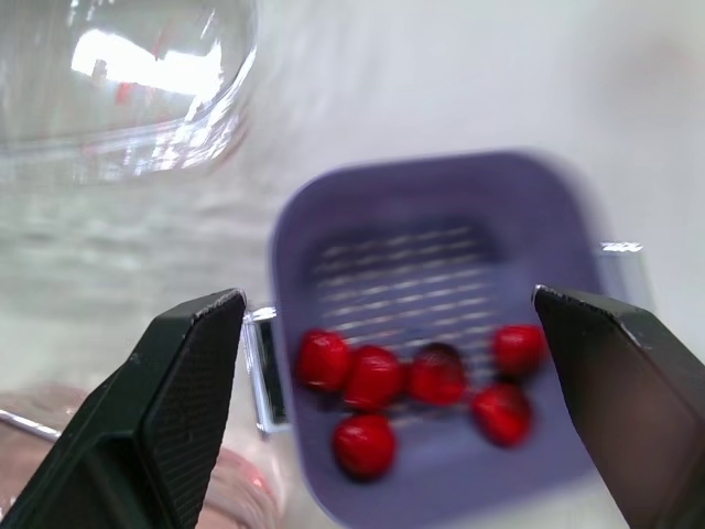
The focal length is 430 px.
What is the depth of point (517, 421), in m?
0.219
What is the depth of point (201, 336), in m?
0.073
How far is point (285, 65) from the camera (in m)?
0.238
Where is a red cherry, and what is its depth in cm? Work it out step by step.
Position in the image: (364, 440)
Edges: (334, 447), (396, 447)
Apparent size = 396 - 334 = 62 px
True size ≈ 3.0 cm
Distance = focal length * true size / apparent size = 430 * 3.0 / 62 = 20.8 cm
